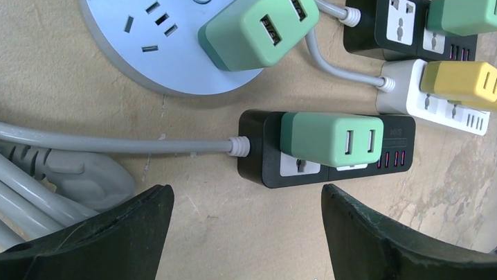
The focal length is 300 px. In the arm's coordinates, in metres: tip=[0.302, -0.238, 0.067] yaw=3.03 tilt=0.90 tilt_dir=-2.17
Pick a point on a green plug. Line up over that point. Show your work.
Green plug: pixel (331, 139)
Where the gripper would land: (206, 174)
Offset right in the picture ~ 0.037 m
Offset up in the picture ~ 0.026 m
Picture right, in the arm's axes = (cos(yaw), sin(yaw)) = (cos(3.03), sin(3.03)) = (-0.994, 0.111)
Picture up, in the arm's axes = (-sin(yaw), cos(yaw)) = (-0.111, -0.994)
Move = offset right * picture right + offset up * picture up = 0.037 * (-0.994, 0.111) + 0.026 * (-0.111, -0.994) = (-0.040, -0.022) m
Target = tip + move = (0.302, -0.238) + (-0.040, -0.022) = (0.262, -0.260) m
Distance to move = sqrt((-0.040)**2 + (-0.022)**2) = 0.046 m
Lined up before moving (within 0.02 m)? 0.046 >= 0.02, so no
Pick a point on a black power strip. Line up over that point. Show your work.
Black power strip: pixel (259, 165)
Where the gripper would land: (206, 174)
Offset right in the picture ~ 0.024 m
Offset up in the picture ~ 0.008 m
Picture right, in the arm's axes = (cos(yaw), sin(yaw)) = (cos(3.03), sin(3.03)) = (-0.994, 0.111)
Picture up, in the arm's axes = (-sin(yaw), cos(yaw)) = (-0.111, -0.994)
Move = offset right * picture right + offset up * picture up = 0.024 * (-0.994, 0.111) + 0.008 * (-0.111, -0.994) = (-0.025, -0.005) m
Target = tip + move = (0.302, -0.238) + (-0.025, -0.005) = (0.277, -0.243) m
Distance to move = sqrt((-0.025)**2 + (-0.005)**2) = 0.025 m
Lined up before moving (within 0.02 m)? 0.025 >= 0.02, so no
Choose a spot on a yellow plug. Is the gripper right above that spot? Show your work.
Yellow plug: pixel (459, 80)
Where the gripper would land: (206, 174)
Offset right in the picture ~ 0.181 m
Offset up in the picture ~ 0.068 m
Picture right, in the arm's axes = (cos(yaw), sin(yaw)) = (cos(3.03), sin(3.03)) = (-0.994, 0.111)
Picture up, in the arm's axes = (-sin(yaw), cos(yaw)) = (-0.111, -0.994)
Move = offset right * picture right + offset up * picture up = 0.181 * (-0.994, 0.111) + 0.068 * (-0.111, -0.994) = (-0.187, -0.048) m
Target = tip + move = (0.302, -0.238) + (-0.187, -0.048) = (0.115, -0.286) m
Distance to move = sqrt((-0.187)**2 + (-0.048)**2) = 0.193 m
Lined up (within 0.02 m)? 0.193 >= 0.02, so no
